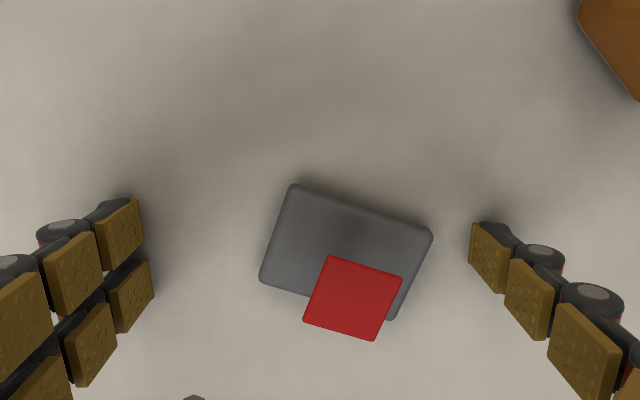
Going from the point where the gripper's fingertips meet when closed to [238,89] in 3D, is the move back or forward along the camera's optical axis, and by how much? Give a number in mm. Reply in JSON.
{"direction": "back", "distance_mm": 21}

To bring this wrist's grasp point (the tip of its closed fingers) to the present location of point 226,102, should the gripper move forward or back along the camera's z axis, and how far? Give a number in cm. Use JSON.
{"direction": "back", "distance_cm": 2.0}

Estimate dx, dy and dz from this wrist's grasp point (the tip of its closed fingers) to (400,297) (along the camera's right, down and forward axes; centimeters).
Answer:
(3.7, 2.1, -0.3)

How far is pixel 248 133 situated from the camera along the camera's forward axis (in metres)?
0.15

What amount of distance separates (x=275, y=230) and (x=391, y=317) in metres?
0.06

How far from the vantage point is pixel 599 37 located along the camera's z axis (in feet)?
0.43

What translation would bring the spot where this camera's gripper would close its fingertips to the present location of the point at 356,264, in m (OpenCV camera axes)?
(0.016, 0.002, -0.040)

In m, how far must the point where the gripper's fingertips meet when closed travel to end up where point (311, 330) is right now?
0.04

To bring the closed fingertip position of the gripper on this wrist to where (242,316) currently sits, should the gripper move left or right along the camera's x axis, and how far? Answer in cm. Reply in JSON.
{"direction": "left", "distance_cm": 2.9}

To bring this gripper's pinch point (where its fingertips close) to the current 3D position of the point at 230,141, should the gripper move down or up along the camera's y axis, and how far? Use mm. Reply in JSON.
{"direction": "up", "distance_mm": 40}

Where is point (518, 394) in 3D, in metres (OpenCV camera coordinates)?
(0.095, 0.093, 0.195)

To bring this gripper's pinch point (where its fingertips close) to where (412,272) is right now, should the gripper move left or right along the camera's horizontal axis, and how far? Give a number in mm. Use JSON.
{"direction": "right", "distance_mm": 41}

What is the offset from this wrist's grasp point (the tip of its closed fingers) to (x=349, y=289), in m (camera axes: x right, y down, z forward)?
(0.014, 0.010, -0.037)

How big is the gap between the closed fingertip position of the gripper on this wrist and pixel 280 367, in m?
0.06

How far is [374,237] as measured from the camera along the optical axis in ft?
0.51

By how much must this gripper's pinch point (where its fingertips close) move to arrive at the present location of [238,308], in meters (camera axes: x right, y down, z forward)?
(-0.031, 0.029, 0.009)

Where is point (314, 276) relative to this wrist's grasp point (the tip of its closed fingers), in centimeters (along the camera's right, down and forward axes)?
(0.3, 1.2, -0.7)

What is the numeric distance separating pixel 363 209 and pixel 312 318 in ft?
0.15

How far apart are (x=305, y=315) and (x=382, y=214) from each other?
0.161 ft

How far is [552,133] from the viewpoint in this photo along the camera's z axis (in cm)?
15.4
